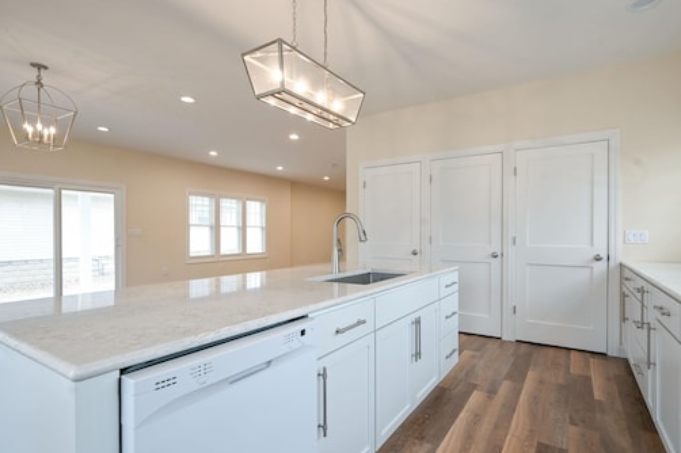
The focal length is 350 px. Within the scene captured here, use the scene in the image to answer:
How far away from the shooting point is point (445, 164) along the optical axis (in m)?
3.86

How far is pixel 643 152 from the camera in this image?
111 inches

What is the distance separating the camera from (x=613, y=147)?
2.93 m

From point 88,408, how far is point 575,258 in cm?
355

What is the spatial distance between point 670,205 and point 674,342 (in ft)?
6.55

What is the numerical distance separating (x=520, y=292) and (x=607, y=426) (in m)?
1.60

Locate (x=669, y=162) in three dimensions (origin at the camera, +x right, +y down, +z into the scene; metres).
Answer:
(2.77, -0.54, 2.74)

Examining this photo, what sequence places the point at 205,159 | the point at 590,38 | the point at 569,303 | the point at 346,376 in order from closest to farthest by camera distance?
the point at 346,376, the point at 590,38, the point at 569,303, the point at 205,159

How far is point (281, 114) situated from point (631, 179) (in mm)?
3744

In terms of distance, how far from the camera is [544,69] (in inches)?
121

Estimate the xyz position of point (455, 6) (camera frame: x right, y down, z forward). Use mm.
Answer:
(757, -1427, 2266)

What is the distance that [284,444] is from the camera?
3.61ft

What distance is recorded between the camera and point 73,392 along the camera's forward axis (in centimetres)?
73

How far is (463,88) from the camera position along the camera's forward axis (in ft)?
11.7

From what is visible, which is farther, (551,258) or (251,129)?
(251,129)

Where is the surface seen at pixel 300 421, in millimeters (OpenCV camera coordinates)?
(-128, 653, 1161)

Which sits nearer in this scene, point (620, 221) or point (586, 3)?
point (586, 3)

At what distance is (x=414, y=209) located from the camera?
4.06 meters

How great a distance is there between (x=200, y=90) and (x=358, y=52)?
1811mm

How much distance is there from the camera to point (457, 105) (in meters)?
3.82

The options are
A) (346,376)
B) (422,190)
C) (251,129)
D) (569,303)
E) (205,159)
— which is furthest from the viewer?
(205,159)

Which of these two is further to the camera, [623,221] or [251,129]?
[251,129]

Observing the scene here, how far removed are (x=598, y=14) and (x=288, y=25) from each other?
2.13 m
